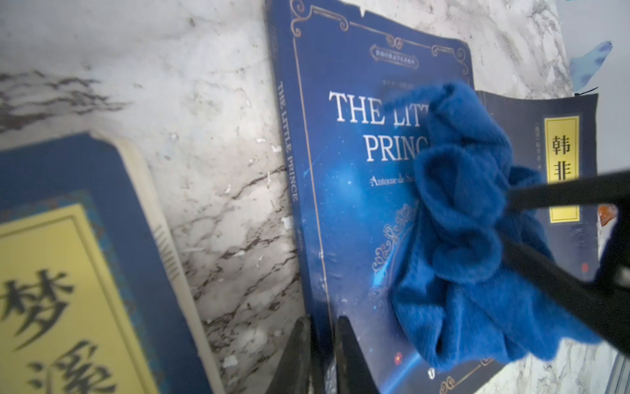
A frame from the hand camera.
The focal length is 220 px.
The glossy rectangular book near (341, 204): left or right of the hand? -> Right
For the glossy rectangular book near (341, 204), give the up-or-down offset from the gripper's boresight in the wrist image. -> Up by 4.0 centimeters
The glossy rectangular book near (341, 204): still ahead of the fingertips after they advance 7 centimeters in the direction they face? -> No
